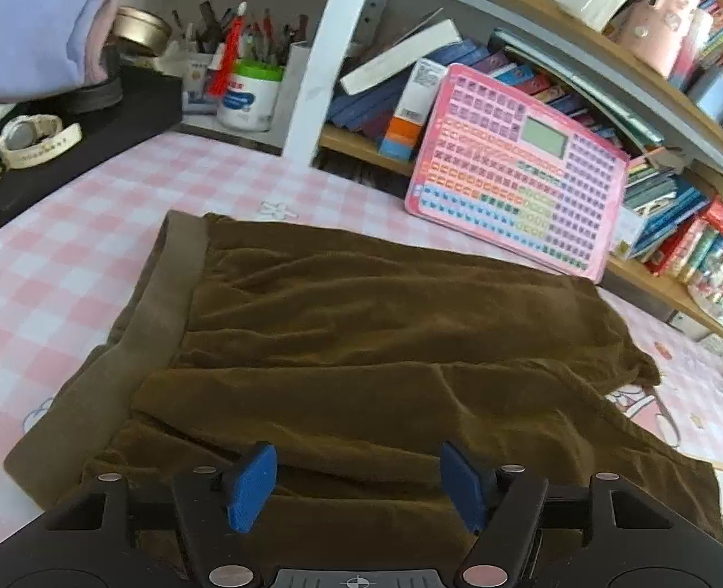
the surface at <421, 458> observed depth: 8 inches.
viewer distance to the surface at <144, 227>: 13 inches.
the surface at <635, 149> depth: 22 inches.
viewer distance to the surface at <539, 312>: 15 inches.
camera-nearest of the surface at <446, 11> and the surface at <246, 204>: The surface at <246, 204>.
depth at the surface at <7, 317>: 8 inches.
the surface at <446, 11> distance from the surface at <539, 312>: 23 inches.
